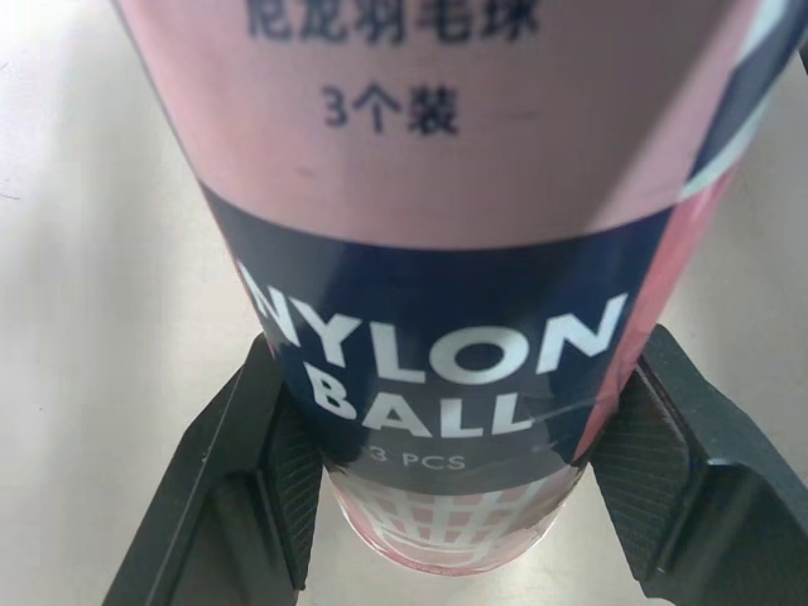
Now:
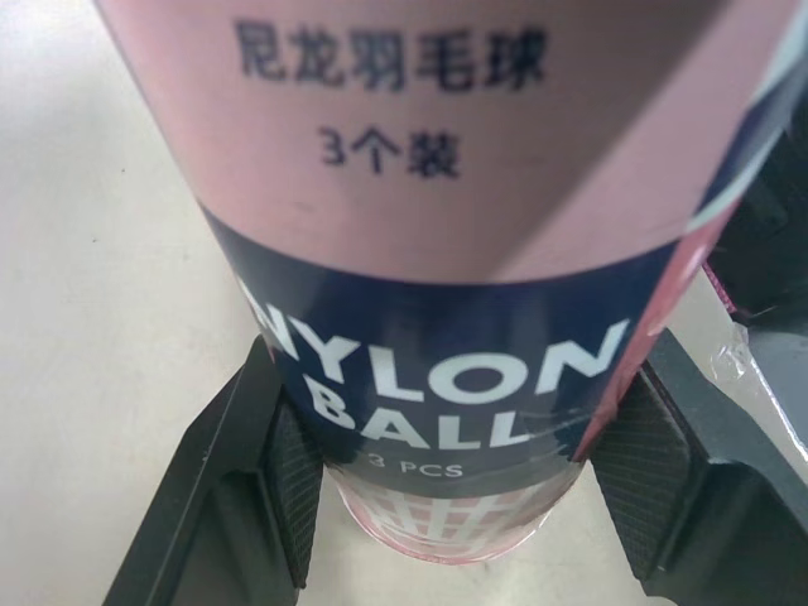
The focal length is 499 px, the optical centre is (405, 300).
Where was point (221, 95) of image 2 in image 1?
moved
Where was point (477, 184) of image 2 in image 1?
moved
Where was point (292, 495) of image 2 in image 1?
on the gripper
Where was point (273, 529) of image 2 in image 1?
on the gripper
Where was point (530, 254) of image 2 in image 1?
moved
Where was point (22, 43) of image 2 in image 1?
out of view
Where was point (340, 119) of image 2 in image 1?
moved
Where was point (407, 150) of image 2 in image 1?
moved
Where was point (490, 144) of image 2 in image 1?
moved
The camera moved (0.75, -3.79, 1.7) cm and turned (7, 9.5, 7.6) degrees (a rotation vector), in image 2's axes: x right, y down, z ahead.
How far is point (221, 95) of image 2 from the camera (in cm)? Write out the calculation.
In image 1: it moved, so can't triangulate
Depth by eye ≈ 3.9 cm
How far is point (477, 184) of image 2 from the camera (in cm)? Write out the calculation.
In image 1: it moved, so can't triangulate
Depth by eye ≈ 3.8 cm
